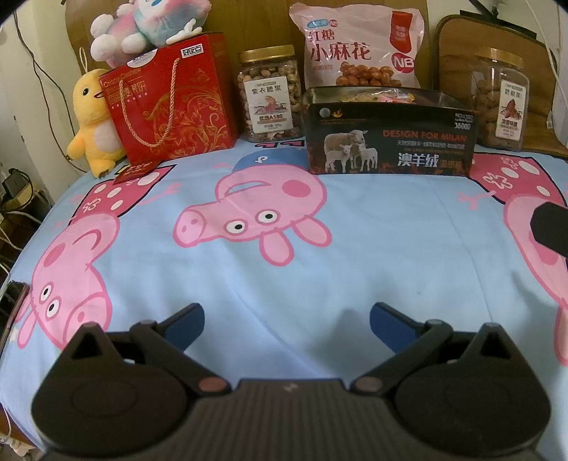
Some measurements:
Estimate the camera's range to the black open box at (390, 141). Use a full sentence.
The camera is separated from the black open box at (390, 141) by 0.25 m.
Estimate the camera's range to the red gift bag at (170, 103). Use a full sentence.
The camera is separated from the red gift bag at (170, 103) by 0.31 m.
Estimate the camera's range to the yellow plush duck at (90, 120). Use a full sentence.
The camera is separated from the yellow plush duck at (90, 120) by 0.34 m.
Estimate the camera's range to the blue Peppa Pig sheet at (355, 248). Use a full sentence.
The camera is separated from the blue Peppa Pig sheet at (355, 248) by 0.20 m.
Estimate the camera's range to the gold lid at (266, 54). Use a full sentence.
The camera is separated from the gold lid at (266, 54) by 0.31 m.
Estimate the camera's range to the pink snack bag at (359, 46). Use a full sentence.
The camera is separated from the pink snack bag at (359, 46) by 0.32 m.
